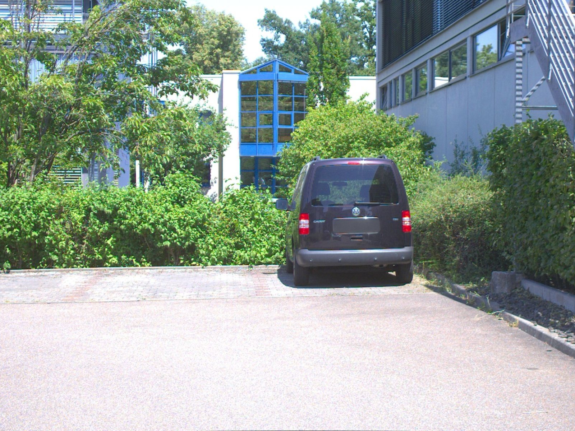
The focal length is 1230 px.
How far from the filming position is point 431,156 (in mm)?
28541

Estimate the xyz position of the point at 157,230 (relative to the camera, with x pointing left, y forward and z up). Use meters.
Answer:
(2.24, 21.32, -0.26)

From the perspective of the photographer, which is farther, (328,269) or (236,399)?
(328,269)

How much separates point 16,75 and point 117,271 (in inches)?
150

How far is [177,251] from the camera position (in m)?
22.0

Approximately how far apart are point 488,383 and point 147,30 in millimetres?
15936

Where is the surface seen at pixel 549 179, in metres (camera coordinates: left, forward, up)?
(-2.87, 13.43, 0.39)

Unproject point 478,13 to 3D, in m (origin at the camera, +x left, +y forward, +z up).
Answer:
(-4.53, 29.16, 4.76)

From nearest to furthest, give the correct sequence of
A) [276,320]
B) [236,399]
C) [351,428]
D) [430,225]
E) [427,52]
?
1. [351,428]
2. [236,399]
3. [276,320]
4. [430,225]
5. [427,52]

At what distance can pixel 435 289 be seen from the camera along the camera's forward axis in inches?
671

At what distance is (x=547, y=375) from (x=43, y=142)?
15.8m

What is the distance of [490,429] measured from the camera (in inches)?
308

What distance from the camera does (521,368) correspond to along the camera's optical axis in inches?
410

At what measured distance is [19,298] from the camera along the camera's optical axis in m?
17.0

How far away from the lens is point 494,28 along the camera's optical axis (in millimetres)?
27647

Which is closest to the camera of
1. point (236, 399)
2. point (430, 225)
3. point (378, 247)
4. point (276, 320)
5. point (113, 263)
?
point (236, 399)

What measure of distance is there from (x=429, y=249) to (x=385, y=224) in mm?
3867

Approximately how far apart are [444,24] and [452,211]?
18.2 meters

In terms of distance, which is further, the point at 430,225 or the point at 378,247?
the point at 430,225

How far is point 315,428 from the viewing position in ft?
26.1

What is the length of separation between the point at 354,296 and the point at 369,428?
27.4 ft

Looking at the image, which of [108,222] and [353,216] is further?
[108,222]

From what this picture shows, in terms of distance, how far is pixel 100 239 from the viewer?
21.8 m
